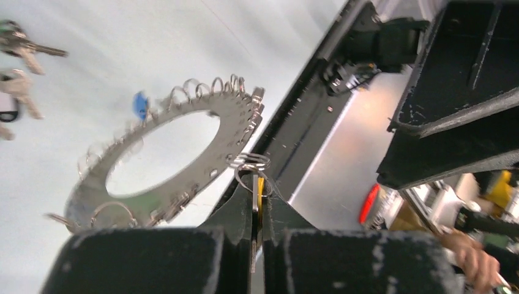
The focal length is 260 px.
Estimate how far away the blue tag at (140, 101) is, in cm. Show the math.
Actual span ~ 3.7 cm
Edge pixels: (140, 91), (140, 119)
Apparent span = 119 - 91 = 28 px
Distance = focal length * actual span / apparent span = 260 * 3.7 / 28 = 34.4 cm
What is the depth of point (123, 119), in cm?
33.6
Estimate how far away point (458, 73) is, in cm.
11.7
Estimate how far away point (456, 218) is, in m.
0.933
